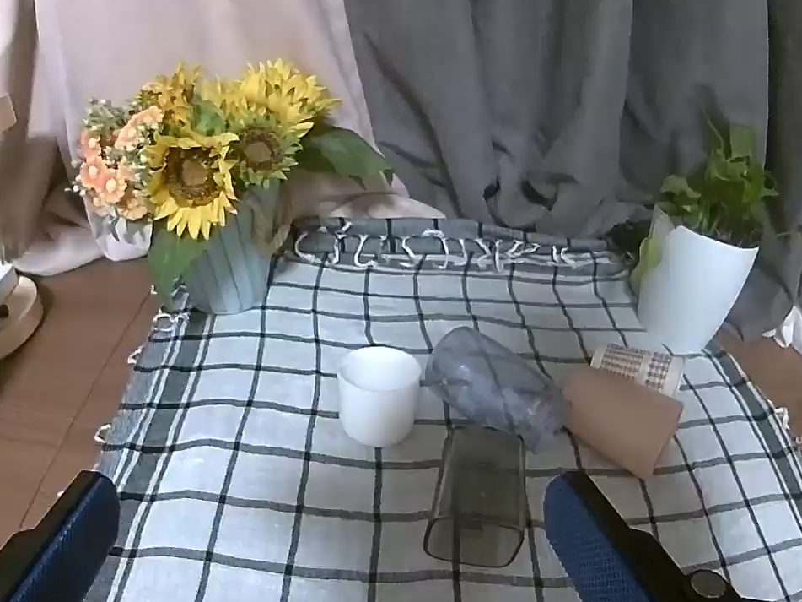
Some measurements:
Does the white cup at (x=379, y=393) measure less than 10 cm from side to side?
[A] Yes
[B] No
[A]

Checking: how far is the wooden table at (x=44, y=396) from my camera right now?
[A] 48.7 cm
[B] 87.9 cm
[A]

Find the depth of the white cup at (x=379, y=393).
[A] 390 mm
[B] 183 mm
[A]

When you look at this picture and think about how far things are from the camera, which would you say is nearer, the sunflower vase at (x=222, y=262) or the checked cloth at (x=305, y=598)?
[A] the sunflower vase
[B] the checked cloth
[B]

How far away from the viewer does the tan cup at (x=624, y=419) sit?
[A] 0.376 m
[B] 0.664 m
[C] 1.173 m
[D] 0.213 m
[A]

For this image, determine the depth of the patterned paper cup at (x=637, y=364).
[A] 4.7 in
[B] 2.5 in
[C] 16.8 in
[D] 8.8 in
[C]

